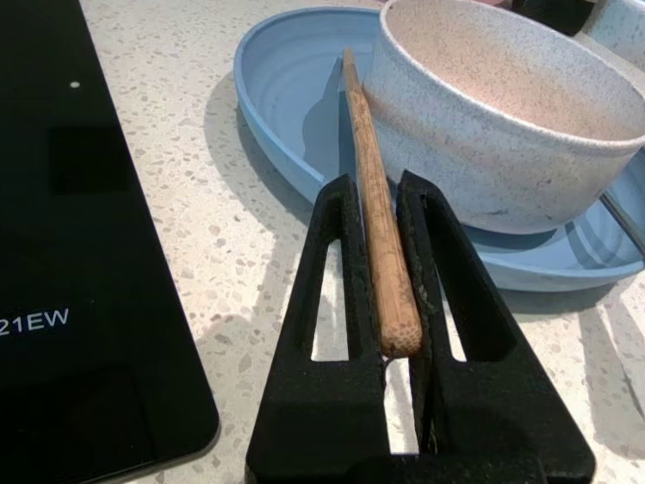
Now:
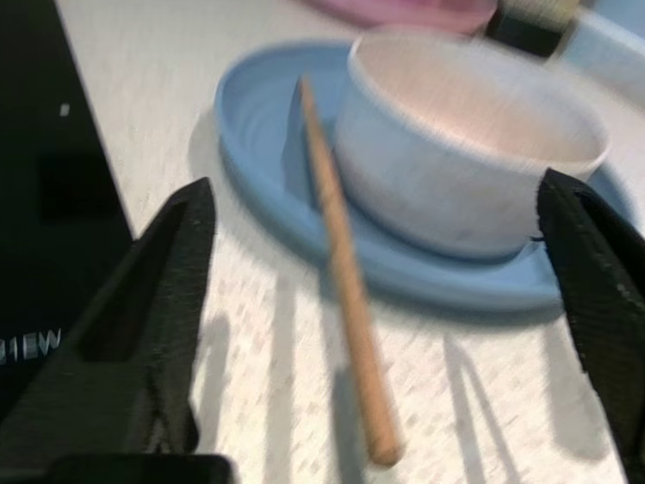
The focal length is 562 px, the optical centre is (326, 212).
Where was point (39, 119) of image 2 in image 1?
[48, 86]
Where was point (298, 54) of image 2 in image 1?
[319, 22]
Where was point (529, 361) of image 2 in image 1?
[564, 350]
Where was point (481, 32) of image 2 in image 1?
[507, 6]
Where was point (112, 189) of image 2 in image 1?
[124, 160]
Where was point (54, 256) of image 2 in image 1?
[63, 228]
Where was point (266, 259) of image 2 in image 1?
[287, 237]
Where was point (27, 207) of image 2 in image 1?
[35, 176]
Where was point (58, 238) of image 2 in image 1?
[67, 209]
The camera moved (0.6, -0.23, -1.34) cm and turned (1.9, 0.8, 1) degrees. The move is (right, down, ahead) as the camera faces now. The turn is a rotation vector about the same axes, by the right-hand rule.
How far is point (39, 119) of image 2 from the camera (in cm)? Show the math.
In image 1: (48, 86)
Lens distortion: small
Corrected for the turn = (48, 86) rotated by (-1.9, -0.8, -1) degrees = (38, 110)
Disparity in y = 110 - 119 = -9 px, too small to triangulate
Depth by eye ≈ 23.8 cm
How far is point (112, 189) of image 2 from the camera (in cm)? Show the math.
In image 1: (124, 160)
Lens distortion: small
Corrected for the turn = (124, 160) rotated by (-1.9, -0.8, -1) degrees = (115, 182)
Disparity in y = 182 - 189 = -7 px, too small to triangulate
Depth by eye ≈ 21.4 cm
